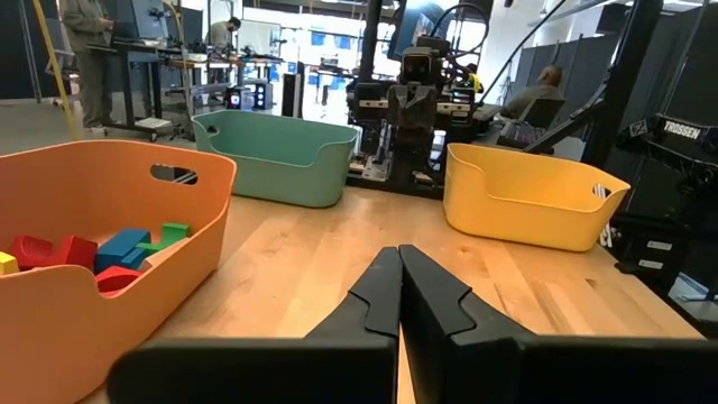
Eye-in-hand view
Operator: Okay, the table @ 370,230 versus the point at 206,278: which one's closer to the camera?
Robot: The point at 206,278.
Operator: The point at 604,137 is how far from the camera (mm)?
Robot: 674 millimeters.
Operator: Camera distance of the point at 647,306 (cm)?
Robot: 45.4 centimeters.
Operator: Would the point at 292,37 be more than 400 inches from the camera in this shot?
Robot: No.
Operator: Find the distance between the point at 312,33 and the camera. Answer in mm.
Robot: 4553 millimeters.
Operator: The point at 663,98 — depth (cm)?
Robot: 249.8 centimeters.
